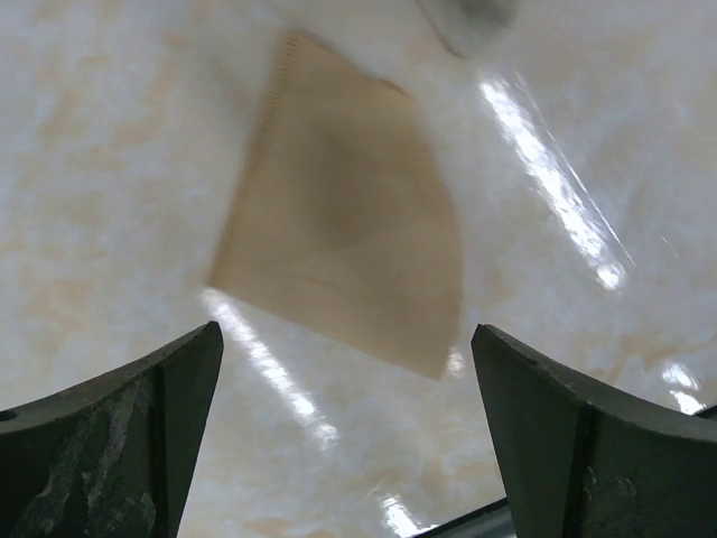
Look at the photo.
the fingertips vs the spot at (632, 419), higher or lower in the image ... higher
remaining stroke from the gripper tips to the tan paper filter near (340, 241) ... 0.052 m
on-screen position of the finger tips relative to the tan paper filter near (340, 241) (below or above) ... below
